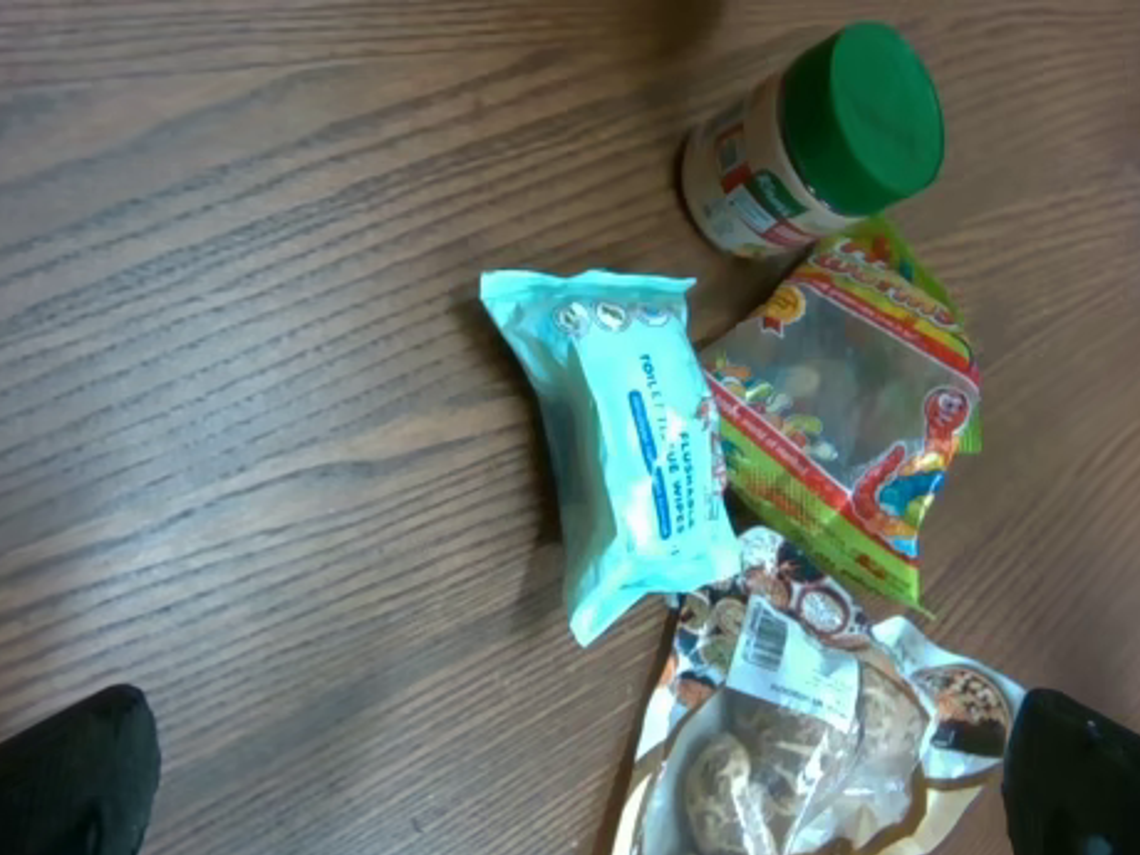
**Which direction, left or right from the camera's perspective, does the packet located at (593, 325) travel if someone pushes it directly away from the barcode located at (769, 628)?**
Left.

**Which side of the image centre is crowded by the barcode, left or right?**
Right.

